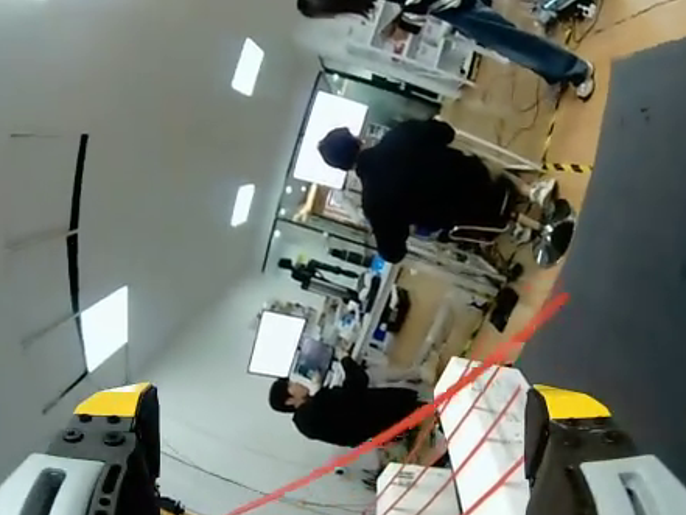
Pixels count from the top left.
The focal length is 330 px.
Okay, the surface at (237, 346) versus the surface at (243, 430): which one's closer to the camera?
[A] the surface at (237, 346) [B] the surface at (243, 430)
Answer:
B
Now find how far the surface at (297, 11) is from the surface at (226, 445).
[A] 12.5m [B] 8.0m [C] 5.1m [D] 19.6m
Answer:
C
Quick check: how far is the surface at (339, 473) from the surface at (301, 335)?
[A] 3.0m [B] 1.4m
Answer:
B
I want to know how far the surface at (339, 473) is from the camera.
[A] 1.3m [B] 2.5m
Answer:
B
